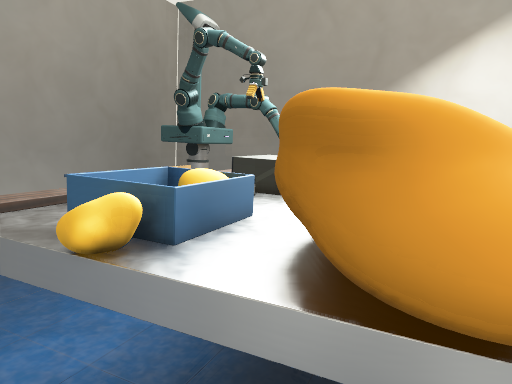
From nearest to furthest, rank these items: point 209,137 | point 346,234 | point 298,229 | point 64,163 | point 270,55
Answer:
point 346,234
point 298,229
point 209,137
point 64,163
point 270,55

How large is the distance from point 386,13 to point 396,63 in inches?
17.25

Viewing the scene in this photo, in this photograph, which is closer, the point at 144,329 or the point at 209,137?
the point at 144,329

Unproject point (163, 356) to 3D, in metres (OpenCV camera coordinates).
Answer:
(-0.385, 0.685, 1.557)

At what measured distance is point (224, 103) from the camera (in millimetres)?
2396

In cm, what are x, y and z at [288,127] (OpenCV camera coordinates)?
(3.9, -7.7, 44.4)

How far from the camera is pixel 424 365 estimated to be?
308mm

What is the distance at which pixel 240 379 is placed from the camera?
1433 millimetres

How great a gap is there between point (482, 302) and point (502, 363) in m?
0.068

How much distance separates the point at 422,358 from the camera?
30.8 cm

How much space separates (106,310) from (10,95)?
1.810 metres

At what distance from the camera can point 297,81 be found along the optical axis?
363.2 cm

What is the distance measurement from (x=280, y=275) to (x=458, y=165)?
0.734ft

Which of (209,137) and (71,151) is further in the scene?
(71,151)

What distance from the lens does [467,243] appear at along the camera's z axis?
0.271m

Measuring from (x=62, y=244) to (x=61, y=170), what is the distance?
2.997 m

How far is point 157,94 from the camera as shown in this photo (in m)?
4.093

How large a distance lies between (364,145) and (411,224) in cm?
10.1

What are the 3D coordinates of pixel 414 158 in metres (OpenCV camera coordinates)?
(0.142, -0.030, 0.335)

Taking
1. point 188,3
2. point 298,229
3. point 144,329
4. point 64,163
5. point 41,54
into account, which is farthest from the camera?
point 188,3

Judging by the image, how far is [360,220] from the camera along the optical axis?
0.334m

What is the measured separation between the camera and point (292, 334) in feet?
1.171

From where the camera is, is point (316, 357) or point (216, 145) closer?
point (316, 357)
